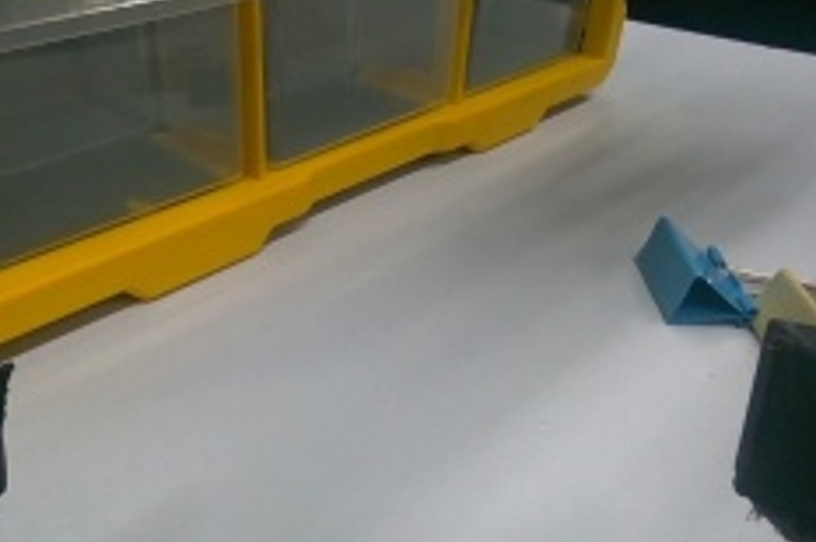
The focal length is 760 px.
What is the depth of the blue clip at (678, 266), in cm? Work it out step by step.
Actual size ~ 4.0 cm
Endpoints: (653, 231), (719, 322)
Apparent size = sqrt((719 - 653)**2 + (322 - 231)**2) = 112 px
Depth = focal length * actual size / apparent size = 760 * 4.0 / 112 = 27.1 cm
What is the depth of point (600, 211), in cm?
32.2
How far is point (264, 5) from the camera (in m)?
0.258
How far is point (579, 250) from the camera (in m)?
0.295
